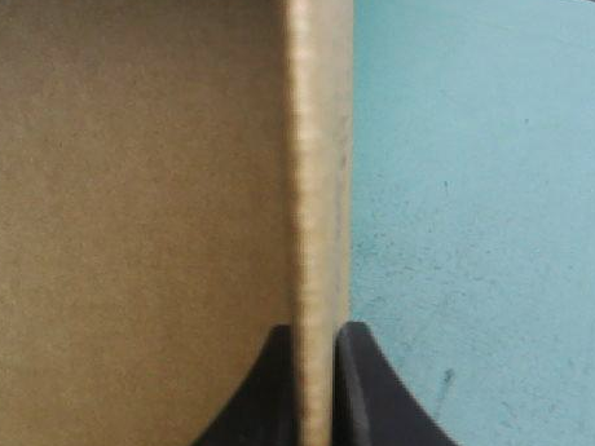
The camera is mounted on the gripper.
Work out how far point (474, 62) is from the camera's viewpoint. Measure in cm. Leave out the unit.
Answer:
54.1
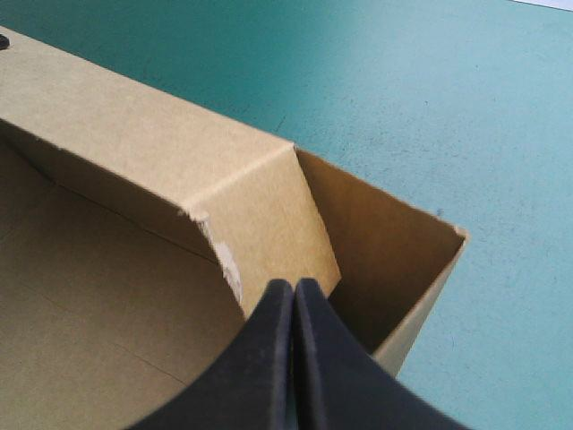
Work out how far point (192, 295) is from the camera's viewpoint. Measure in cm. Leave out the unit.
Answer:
33.1
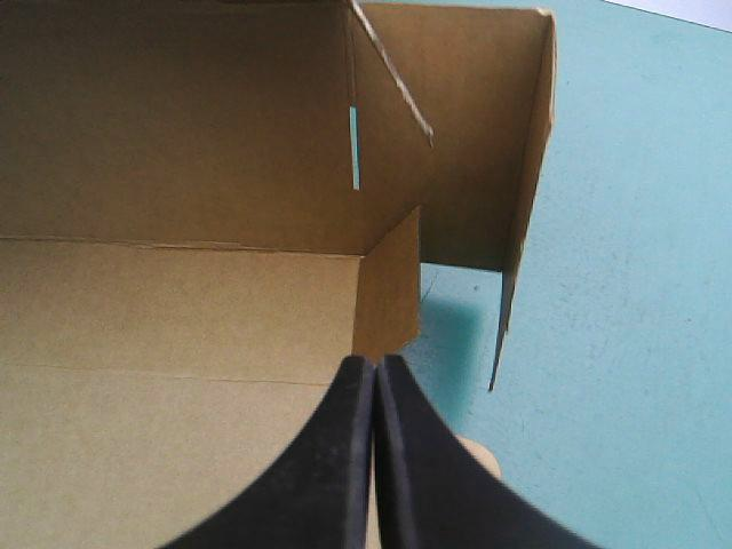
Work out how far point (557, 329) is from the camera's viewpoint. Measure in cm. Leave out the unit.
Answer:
41.4
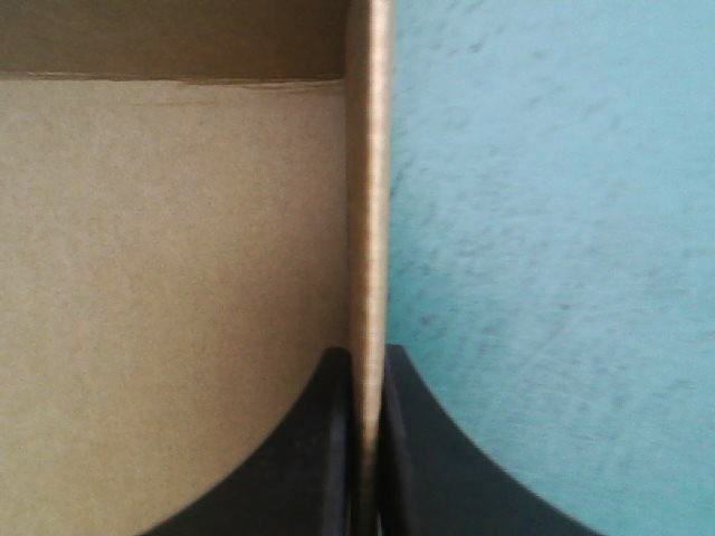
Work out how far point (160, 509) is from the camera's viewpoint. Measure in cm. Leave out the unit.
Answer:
20.5
